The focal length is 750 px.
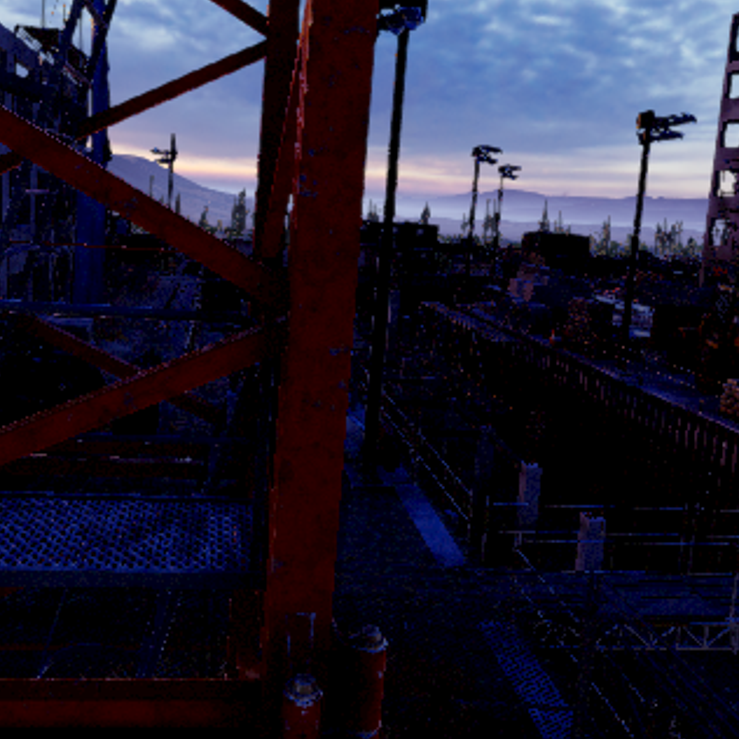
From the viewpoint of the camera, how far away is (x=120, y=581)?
2922 mm

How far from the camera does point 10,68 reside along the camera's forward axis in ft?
80.2

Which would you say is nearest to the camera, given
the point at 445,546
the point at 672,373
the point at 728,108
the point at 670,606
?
the point at 670,606

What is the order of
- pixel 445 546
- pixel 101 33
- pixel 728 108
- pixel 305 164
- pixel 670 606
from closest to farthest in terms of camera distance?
1. pixel 305 164
2. pixel 101 33
3. pixel 670 606
4. pixel 445 546
5. pixel 728 108

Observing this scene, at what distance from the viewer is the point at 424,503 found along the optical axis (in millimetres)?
17212

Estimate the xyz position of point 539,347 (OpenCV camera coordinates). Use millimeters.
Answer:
(8679, -1442, 40623)

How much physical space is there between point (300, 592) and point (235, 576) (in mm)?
896

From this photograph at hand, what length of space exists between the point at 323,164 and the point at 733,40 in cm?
7242

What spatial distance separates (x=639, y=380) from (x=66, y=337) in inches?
1204

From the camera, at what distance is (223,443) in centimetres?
290

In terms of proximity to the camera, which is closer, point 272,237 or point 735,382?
point 272,237

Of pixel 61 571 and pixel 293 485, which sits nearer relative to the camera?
pixel 293 485

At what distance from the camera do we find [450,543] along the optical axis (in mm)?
15365

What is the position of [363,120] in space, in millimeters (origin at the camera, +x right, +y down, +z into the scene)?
(-22, -670, 1934)

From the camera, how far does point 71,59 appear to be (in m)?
30.1

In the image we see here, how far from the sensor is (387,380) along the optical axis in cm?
4504

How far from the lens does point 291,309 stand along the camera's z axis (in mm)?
2010

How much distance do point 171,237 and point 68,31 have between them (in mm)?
1832

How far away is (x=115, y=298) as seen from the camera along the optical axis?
4427 centimetres

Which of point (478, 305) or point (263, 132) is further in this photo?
point (478, 305)

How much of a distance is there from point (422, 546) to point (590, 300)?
26081 mm

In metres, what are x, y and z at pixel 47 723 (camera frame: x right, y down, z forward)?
(-0.93, 0.99, 2.18)

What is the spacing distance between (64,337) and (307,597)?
2.65 meters
